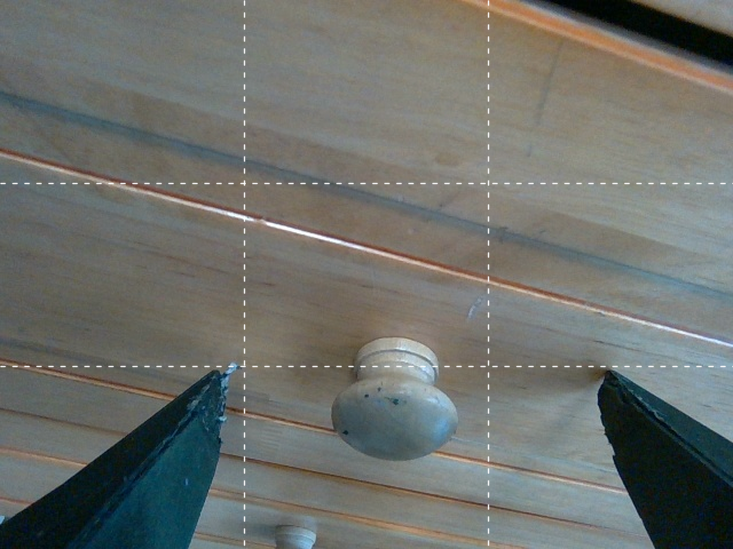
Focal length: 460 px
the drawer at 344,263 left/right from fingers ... left by 1.2 centimetres
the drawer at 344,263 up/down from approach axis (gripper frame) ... up by 2.9 centimetres
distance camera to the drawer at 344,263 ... 8.6 centimetres
